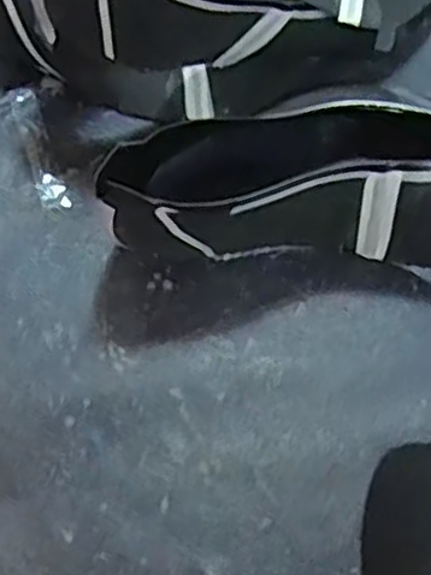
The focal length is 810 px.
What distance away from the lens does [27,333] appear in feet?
1.359

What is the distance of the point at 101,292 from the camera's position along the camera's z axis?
1.398 ft

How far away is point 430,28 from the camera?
532mm

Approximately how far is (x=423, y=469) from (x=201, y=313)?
13.4 centimetres

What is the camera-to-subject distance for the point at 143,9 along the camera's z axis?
428mm

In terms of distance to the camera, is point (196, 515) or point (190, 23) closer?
point (196, 515)

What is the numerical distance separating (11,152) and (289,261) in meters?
0.174

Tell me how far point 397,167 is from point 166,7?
0.497ft

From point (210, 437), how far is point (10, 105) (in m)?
0.239

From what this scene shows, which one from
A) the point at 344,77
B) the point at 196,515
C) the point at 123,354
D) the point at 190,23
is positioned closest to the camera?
the point at 196,515

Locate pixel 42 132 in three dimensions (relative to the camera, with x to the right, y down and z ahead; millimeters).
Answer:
(-102, -91, 481)

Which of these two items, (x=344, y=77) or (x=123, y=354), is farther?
(x=344, y=77)

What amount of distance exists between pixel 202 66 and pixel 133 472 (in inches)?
9.91

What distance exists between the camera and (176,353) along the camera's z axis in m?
0.410

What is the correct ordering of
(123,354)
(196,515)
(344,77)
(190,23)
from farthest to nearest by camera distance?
(344,77) > (190,23) > (123,354) > (196,515)

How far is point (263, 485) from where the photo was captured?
380 millimetres

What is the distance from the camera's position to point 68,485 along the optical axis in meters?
0.375

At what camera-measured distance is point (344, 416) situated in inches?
15.61

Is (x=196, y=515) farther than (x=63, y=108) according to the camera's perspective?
No

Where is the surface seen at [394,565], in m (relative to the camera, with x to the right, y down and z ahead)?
(0.076, 0.119, 0.342)

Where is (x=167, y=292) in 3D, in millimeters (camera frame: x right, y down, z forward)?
(-25, 3, 428)

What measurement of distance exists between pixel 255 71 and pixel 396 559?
30.2 centimetres

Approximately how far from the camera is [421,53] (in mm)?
523
